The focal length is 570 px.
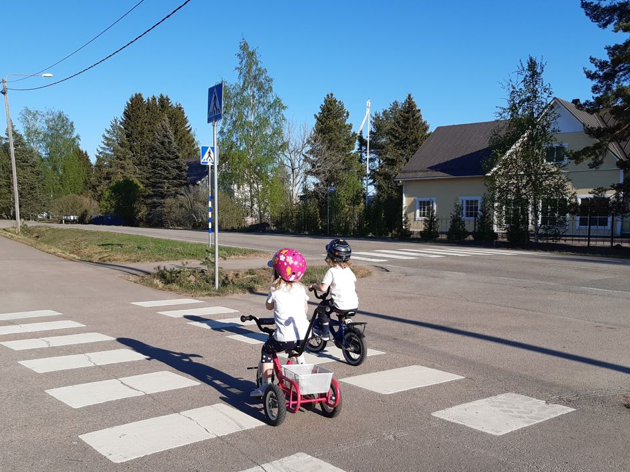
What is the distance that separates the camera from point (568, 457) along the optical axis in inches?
157

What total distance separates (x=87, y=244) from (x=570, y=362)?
22.2 m

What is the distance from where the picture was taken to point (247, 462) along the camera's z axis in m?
3.91

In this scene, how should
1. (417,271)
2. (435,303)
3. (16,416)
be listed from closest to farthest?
1. (16,416)
2. (435,303)
3. (417,271)

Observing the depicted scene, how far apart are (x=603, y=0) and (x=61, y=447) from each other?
86.9 feet

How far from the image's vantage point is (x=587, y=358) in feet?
22.5

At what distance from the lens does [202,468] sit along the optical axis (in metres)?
3.82

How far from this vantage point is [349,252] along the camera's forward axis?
6576 millimetres

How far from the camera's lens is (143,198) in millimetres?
62996

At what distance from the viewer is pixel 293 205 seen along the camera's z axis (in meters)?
41.3

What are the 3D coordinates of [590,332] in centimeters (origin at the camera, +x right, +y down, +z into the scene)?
(405, 142, 837)

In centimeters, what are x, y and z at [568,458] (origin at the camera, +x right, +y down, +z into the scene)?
(177, 155, 396)

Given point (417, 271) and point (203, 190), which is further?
point (203, 190)

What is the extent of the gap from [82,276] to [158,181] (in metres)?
47.5

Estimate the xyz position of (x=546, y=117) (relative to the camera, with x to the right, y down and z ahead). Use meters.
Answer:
(10.30, -5.29, 25.40)

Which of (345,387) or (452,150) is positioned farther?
(452,150)

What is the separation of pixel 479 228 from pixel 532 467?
88.0ft

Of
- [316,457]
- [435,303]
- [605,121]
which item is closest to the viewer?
[316,457]

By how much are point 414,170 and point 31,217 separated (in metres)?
61.0

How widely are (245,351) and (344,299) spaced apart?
153cm

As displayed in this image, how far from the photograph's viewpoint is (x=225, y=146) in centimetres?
4903

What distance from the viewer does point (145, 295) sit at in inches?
476

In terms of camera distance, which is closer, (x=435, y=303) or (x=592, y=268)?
(x=435, y=303)
